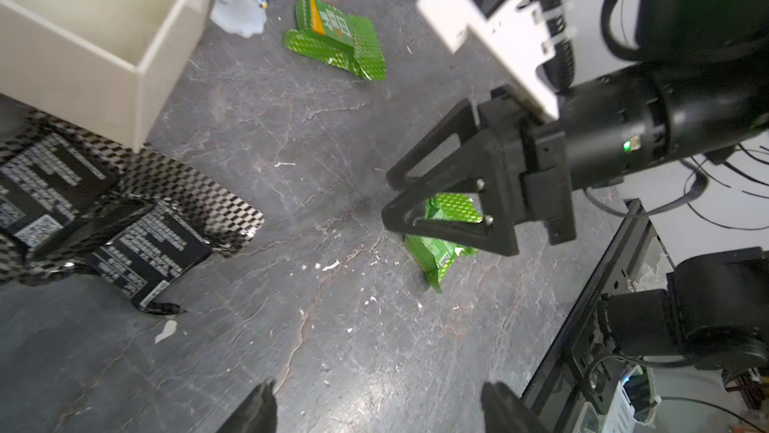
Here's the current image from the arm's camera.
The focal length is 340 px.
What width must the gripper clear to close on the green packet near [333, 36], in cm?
Around 4.6 centimeters
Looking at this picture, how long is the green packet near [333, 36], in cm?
Around 8.0 centimeters
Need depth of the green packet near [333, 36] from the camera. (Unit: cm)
Around 27.6 centimeters
